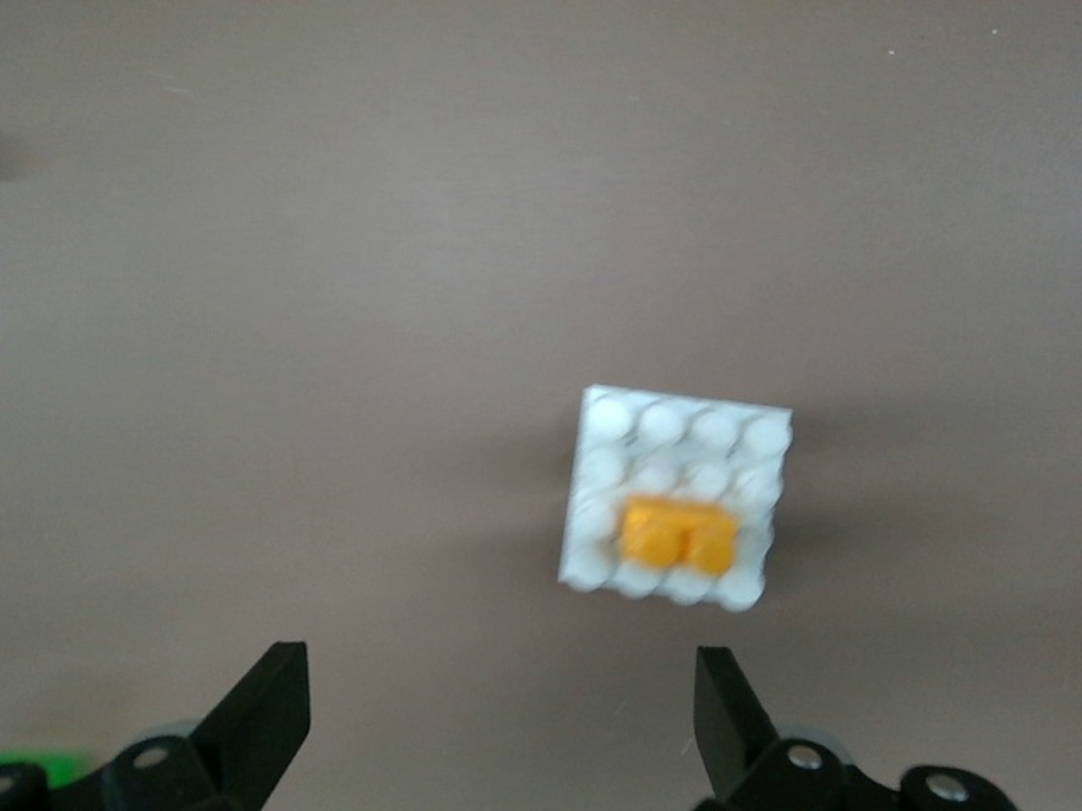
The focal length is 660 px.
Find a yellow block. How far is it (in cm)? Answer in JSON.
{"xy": [666, 533], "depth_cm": 37.0}
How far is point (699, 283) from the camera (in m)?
0.399
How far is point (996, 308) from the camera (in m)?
0.394
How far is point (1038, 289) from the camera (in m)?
0.391
